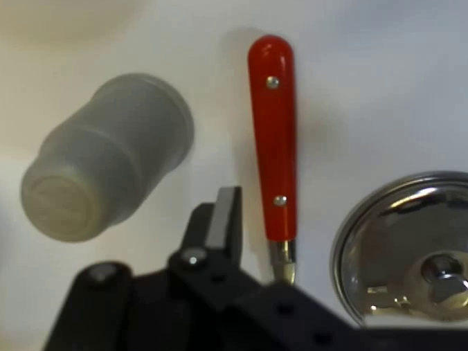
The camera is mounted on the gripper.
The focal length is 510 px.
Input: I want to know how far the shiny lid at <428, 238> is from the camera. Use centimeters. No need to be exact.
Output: 22 cm
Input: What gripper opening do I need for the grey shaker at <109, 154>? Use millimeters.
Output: 37 mm
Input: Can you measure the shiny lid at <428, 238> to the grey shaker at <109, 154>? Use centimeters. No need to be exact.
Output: 13 cm
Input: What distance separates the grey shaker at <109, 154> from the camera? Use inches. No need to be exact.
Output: 6 in
